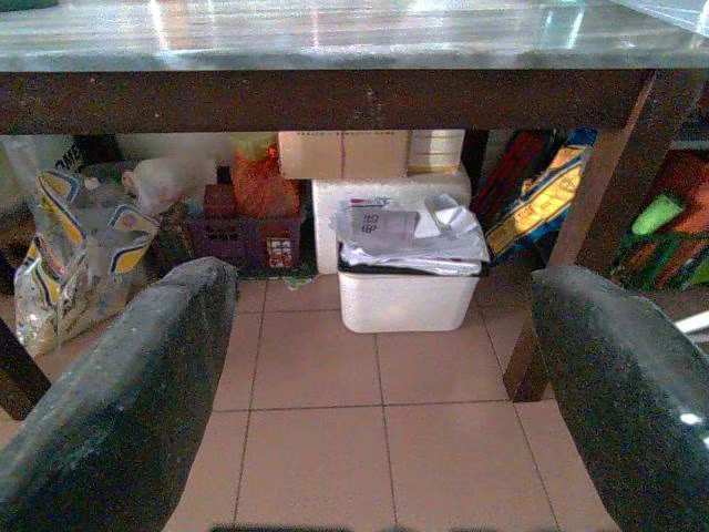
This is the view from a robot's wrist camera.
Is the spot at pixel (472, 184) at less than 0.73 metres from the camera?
no
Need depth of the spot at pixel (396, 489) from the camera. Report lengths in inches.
31.9 inches
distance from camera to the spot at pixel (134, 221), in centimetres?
103.7 centimetres
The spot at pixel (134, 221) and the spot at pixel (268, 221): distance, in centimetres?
30.7 centimetres
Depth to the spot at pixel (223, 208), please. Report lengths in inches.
43.1 inches
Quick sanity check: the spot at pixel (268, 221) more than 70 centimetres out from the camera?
yes
